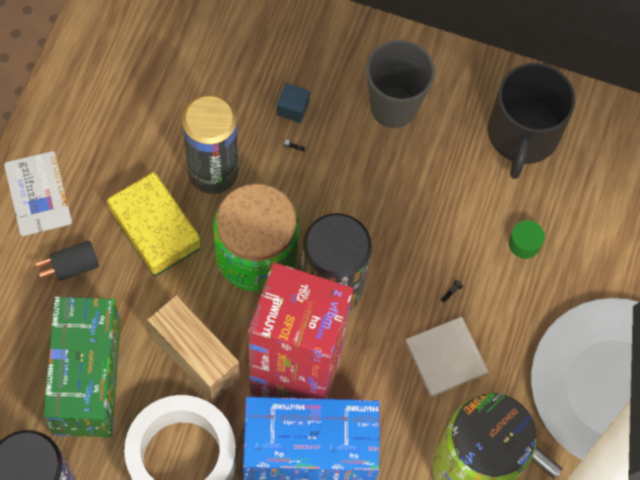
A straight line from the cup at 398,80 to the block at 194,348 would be 0.38m long.
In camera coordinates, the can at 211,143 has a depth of 1.43m.
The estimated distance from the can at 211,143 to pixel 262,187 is 0.07m.
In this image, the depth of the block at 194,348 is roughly 1.42m.
